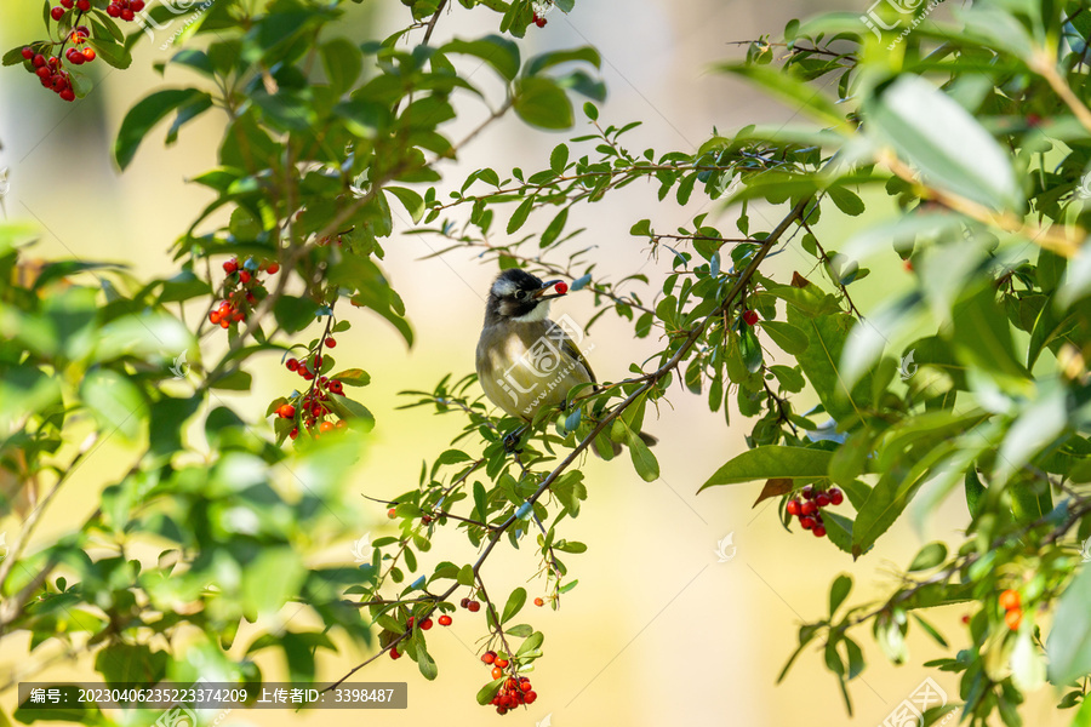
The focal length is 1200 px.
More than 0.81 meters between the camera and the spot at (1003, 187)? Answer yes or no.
no

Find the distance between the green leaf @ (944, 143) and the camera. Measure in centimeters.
Roughly 37.3 centimeters.

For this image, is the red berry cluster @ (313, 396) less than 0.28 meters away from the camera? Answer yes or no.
no

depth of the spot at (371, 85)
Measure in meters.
Looks like 0.426 meters.

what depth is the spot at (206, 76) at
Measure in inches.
Maybe 16.5 inches.

